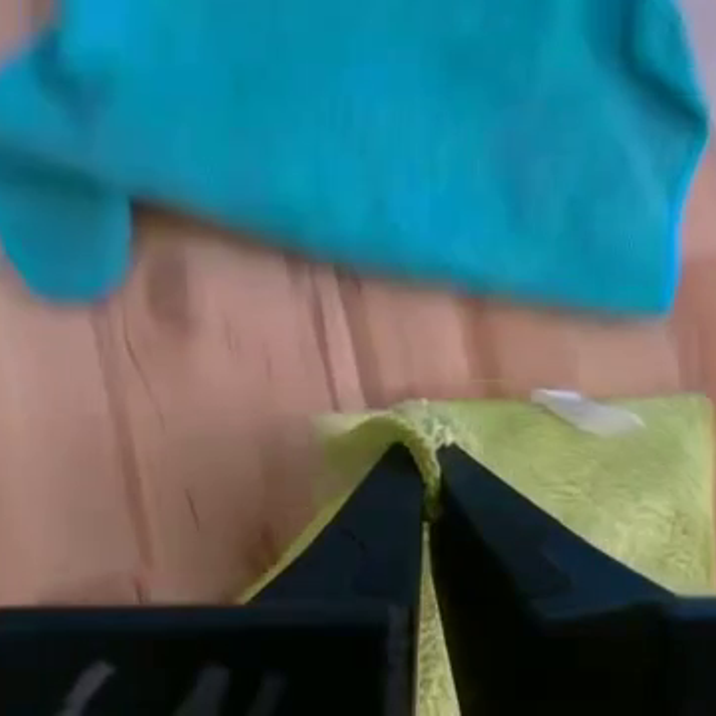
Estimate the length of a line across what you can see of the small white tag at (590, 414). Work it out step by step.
Actual size ≈ 4.1 cm
Endpoints: (531, 394), (630, 429)
Size in pixels = √((630 − 531)² + (429 − 394)²) = 105 px
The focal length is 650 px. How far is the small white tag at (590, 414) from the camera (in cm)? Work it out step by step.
Depth = focal length × actual size ÷ size in pixels = 650 × 4.1 ÷ 105 = 25.4 cm
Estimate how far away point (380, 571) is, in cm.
6.4
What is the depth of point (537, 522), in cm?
7.5
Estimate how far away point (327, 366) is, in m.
0.251
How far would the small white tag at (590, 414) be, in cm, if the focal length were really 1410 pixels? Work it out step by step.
Depth = focal length × actual size ÷ size in pixels = 1410 × 4.1 ÷ 105 = 55.1 cm
